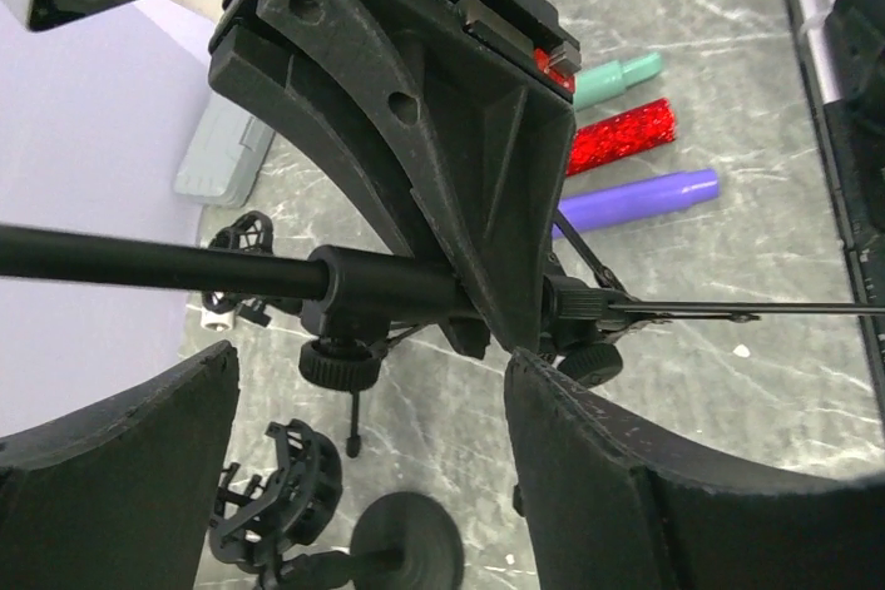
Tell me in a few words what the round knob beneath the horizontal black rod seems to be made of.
Black plastic

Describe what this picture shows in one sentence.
A dark gripper is over a grey marble-patterned surface with black stands and mounts, a horizontal black rod, and green, glittery red and purple cylindrical objects.

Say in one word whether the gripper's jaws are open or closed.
Open

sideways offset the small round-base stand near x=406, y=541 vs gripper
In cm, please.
1.6 to the right

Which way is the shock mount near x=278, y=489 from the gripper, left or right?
left

